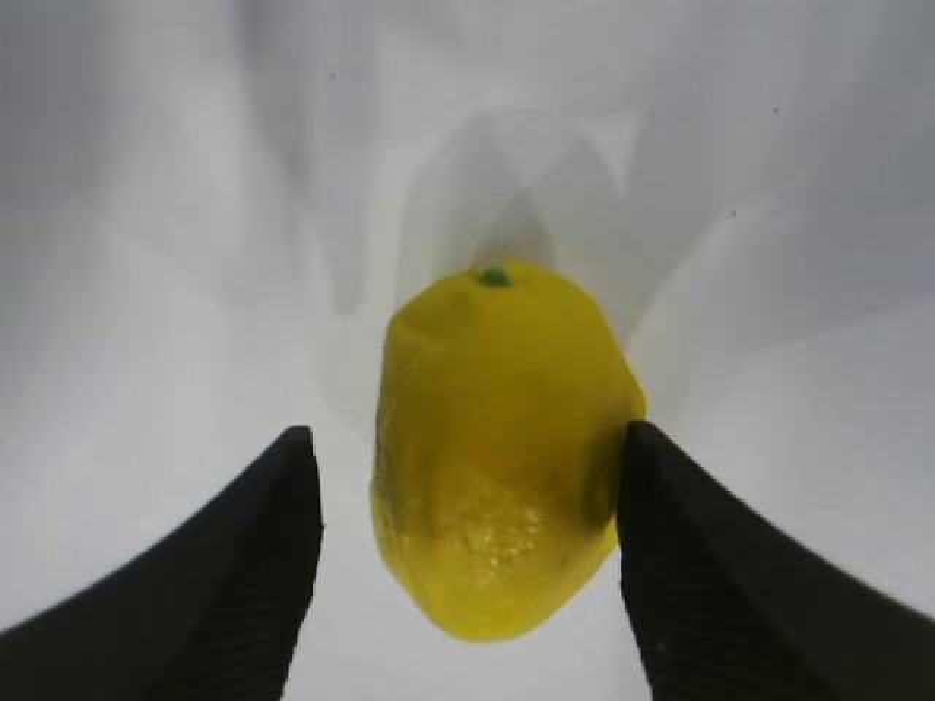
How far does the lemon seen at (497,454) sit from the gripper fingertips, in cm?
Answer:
about 1.0 centimetres
